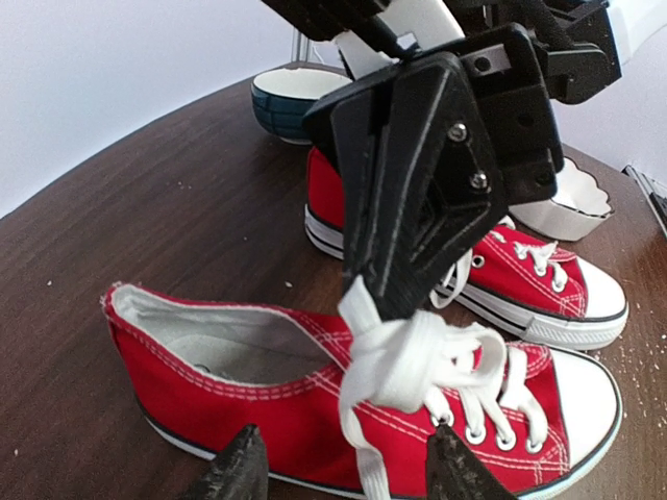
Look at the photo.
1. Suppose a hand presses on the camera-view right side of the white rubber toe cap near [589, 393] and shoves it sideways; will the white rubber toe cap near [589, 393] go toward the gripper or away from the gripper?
toward the gripper
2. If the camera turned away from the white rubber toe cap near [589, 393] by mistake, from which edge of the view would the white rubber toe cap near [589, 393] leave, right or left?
right
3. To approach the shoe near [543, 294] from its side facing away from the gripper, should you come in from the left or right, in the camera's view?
right
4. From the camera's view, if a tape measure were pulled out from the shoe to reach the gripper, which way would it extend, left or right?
left
